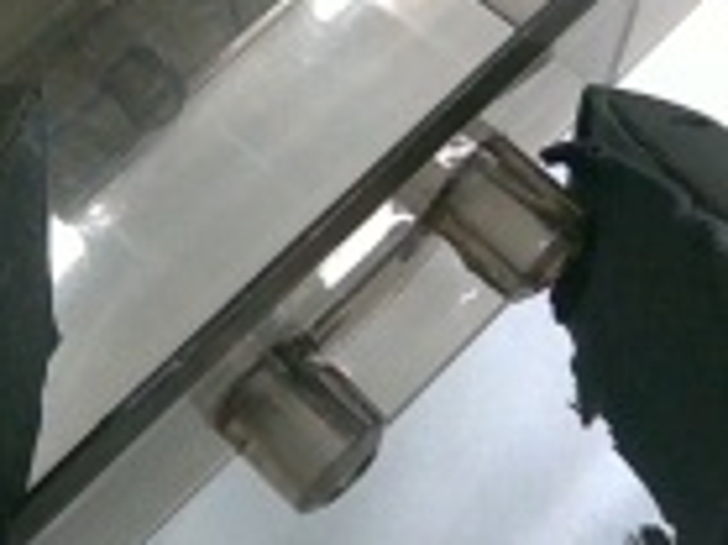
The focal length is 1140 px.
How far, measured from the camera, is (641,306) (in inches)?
3.59

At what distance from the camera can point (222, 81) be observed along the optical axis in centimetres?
20.3

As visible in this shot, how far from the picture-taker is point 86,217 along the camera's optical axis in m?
0.195

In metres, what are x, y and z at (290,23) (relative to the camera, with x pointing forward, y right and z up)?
(0.206, -0.014, 0.046)

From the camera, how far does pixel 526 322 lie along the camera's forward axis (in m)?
0.185

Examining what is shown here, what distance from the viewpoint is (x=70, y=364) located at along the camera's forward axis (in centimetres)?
18.6

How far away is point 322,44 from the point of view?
0.205 meters

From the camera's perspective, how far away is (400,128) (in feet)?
0.650

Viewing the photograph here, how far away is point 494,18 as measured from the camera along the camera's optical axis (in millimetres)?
204

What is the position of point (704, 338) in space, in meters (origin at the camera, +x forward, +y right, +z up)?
(0.084, 0.023, -0.004)

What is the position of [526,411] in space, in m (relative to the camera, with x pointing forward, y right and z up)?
(0.180, 0.024, -0.020)

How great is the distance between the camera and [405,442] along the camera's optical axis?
17.9cm
